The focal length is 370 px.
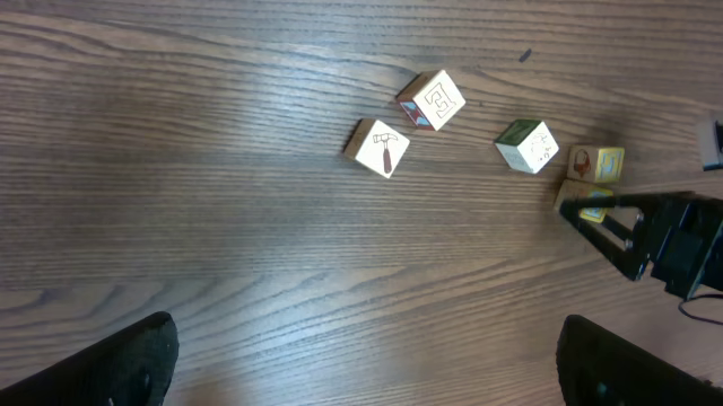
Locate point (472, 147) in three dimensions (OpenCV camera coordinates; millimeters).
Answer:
(91, -47, 303)

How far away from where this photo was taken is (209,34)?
0.23 m

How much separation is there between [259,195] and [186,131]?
0.06m

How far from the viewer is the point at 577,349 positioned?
0.280 ft

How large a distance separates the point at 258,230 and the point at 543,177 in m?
0.26

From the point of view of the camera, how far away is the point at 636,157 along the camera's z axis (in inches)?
14.43

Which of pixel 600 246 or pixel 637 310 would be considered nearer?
pixel 600 246

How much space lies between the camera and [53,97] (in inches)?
8.18

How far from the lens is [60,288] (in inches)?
9.14

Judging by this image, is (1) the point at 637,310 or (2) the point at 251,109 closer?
(2) the point at 251,109

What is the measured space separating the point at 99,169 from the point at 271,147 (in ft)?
0.34

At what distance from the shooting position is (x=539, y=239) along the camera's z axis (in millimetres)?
351

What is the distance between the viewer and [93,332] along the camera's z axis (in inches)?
9.63

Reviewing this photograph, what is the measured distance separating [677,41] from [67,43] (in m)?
0.49

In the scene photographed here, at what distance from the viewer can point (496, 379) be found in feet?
1.25

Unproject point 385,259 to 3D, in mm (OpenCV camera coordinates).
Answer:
(19, 46, 303)

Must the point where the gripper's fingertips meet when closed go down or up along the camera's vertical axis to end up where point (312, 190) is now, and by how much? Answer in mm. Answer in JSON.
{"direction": "up", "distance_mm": 44}

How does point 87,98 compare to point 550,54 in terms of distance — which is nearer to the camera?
point 87,98

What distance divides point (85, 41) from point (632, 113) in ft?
1.45

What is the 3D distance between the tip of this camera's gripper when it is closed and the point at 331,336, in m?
0.22

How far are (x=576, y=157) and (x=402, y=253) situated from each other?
182 millimetres

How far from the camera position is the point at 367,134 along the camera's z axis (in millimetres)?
242

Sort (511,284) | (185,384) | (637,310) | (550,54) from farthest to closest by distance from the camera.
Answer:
1. (637,310)
2. (511,284)
3. (550,54)
4. (185,384)

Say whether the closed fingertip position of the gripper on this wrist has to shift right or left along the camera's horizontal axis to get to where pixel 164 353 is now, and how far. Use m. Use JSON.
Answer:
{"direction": "left", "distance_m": 0.047}

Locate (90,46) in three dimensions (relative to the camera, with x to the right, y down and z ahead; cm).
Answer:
(-15.6, -9.0, 20.8)

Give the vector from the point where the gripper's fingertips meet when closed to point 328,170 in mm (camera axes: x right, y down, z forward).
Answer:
(-24, -58, 174)

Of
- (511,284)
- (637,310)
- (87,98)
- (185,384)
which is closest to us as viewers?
(87,98)
